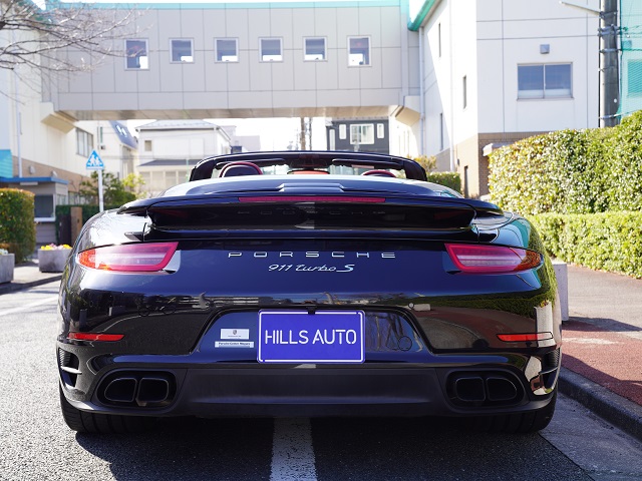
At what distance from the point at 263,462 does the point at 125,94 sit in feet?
103

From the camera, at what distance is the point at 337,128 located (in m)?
71.8

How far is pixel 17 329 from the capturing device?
797 cm

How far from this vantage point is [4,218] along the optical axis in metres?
19.5

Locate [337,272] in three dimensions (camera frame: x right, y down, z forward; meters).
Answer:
(0.06, 0.12, 2.93)

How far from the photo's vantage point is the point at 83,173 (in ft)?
142

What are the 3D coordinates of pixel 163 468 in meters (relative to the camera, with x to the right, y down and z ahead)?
(-0.65, 0.95, 3.23)

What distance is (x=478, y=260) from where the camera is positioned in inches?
119

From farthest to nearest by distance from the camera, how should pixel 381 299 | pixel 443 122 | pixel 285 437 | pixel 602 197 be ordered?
pixel 443 122
pixel 602 197
pixel 285 437
pixel 381 299

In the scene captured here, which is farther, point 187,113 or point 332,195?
point 187,113

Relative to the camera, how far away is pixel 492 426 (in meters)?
3.64

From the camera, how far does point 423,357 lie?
115 inches

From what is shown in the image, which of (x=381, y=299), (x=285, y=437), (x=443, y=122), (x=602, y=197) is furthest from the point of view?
(x=443, y=122)

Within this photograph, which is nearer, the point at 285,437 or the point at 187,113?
the point at 285,437

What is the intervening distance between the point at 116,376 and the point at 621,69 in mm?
11720

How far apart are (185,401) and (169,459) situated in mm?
555

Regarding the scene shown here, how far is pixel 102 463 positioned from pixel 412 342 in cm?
144

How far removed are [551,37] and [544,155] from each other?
1104cm

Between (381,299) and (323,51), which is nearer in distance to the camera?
(381,299)

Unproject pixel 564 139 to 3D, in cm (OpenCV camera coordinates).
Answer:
(458, -190, 1468)

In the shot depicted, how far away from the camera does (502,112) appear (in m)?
25.5

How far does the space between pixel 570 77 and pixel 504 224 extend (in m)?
24.0

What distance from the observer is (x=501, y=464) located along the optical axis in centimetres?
329
